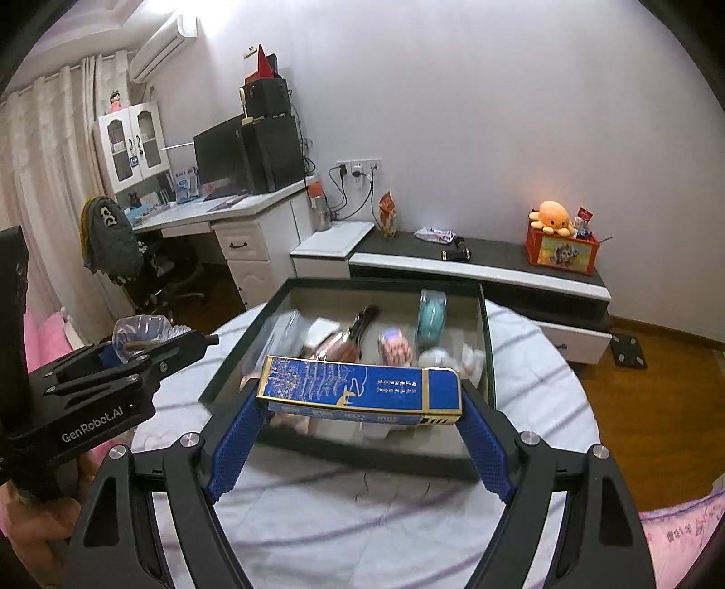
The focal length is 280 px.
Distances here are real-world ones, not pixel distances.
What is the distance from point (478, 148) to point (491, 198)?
244 millimetres

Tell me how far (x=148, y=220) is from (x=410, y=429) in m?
2.202

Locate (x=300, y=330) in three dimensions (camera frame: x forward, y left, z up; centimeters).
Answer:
(32.4, 6.7, -2.3)

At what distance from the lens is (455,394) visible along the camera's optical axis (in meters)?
0.096

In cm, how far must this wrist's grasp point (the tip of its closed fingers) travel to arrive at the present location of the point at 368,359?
20.6

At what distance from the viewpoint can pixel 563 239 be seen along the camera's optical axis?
89.3 cm

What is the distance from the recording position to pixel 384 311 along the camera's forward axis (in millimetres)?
393

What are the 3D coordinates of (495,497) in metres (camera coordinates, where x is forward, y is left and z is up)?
(0.179, -0.118, -0.160)

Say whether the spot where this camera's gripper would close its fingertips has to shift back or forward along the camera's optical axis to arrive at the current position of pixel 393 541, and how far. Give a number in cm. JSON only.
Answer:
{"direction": "forward", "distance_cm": 3.7}

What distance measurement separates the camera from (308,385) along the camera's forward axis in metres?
0.101

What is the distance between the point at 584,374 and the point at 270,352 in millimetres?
1350

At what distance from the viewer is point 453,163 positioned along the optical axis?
1.109 metres

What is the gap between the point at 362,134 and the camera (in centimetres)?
117.7

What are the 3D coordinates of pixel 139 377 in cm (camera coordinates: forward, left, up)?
(8.8, 9.1, -2.8)

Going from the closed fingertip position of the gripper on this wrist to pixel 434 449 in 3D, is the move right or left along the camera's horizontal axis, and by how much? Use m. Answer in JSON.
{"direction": "right", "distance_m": 0.071}

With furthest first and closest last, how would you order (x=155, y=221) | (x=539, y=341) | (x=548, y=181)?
(x=155, y=221) → (x=548, y=181) → (x=539, y=341)

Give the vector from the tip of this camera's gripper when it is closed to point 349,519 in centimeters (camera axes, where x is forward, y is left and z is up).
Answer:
(5.8, 0.8, -13.9)

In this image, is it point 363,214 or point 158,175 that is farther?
point 158,175

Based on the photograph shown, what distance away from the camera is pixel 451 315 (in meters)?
0.364

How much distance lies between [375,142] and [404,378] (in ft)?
4.502

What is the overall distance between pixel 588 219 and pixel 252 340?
1.408 m

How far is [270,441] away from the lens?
0.239 m

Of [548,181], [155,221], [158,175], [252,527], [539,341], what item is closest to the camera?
[252,527]

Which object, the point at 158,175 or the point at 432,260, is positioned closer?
the point at 432,260

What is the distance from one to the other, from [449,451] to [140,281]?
1.980 m

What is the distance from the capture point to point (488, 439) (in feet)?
0.239

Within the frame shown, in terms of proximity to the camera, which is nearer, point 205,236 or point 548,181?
point 548,181
